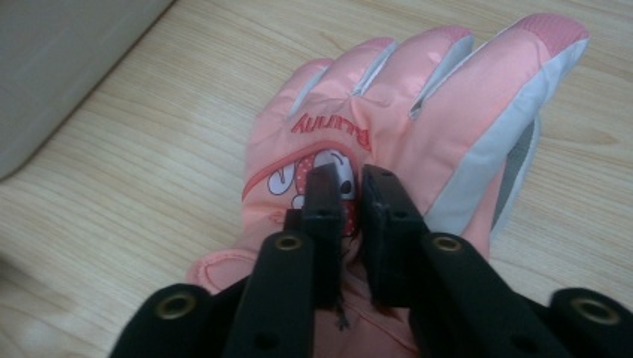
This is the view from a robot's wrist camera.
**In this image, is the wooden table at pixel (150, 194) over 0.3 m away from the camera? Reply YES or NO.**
NO

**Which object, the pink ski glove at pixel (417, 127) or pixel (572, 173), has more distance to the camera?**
pixel (572, 173)

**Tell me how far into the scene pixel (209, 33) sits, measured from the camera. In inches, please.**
approximately 8.7 in

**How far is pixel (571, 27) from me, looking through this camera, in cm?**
approximately 9.8 cm

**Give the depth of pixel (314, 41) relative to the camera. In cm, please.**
approximately 21.9 cm

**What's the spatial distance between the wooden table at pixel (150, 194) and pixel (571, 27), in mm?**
approximately 191 mm

